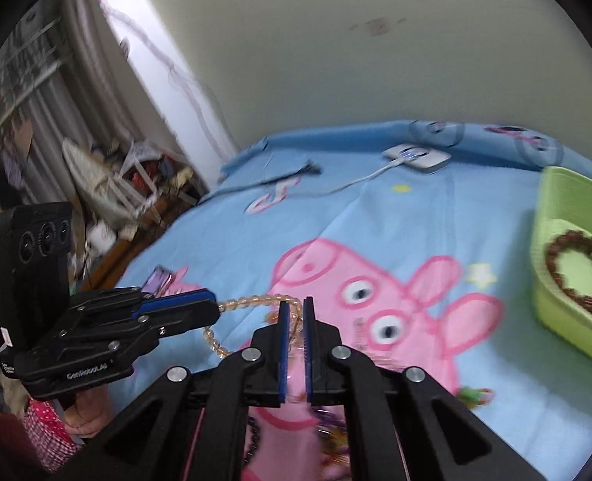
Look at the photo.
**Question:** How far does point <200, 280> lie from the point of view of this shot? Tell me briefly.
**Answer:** Maybe 0.30m.

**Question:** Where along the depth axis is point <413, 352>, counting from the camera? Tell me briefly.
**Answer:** The depth is 0.14m.

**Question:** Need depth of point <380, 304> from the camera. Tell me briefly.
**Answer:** I'd estimate 0.18m.

